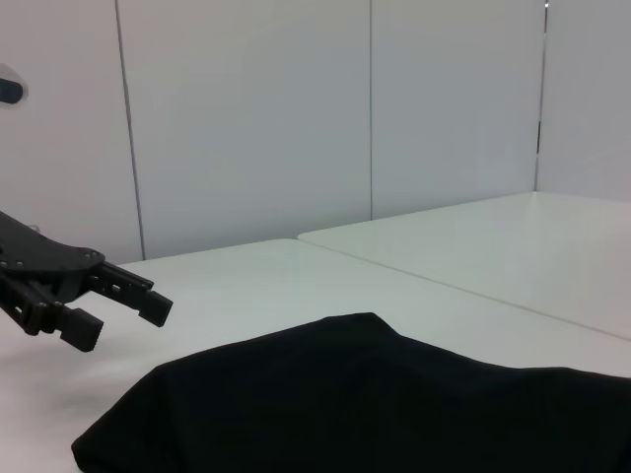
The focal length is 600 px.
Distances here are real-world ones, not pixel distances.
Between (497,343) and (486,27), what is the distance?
749mm

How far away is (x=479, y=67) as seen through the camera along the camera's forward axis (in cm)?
107.1

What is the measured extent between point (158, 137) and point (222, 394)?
0.495 m

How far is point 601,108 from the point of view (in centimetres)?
106.7

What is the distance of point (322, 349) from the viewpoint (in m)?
0.469

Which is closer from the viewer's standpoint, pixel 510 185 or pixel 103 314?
pixel 103 314

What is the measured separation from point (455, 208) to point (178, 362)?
0.739 meters

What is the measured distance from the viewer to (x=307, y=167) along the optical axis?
36.85 inches

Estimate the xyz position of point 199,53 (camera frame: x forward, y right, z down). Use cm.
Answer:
(81.2, -16.5, -24.9)

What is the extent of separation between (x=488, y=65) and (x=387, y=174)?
0.281 m

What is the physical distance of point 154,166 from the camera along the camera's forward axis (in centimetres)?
81.1

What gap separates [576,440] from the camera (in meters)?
0.334

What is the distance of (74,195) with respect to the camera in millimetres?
766

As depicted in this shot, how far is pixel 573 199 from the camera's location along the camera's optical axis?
44.66 inches

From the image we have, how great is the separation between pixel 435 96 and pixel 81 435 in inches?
33.18

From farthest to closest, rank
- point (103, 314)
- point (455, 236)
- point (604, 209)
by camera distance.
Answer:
point (604, 209), point (455, 236), point (103, 314)

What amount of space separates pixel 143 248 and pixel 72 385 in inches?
16.11

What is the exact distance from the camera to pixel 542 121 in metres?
1.166

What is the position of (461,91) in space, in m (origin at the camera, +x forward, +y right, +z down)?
(1.063, 0.248, -0.260)

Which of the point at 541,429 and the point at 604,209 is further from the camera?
the point at 604,209

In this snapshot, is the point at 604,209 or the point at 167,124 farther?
the point at 604,209

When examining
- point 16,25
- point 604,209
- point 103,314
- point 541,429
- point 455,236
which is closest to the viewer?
point 541,429

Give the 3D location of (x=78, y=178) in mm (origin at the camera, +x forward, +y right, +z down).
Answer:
(765, -309, -75)
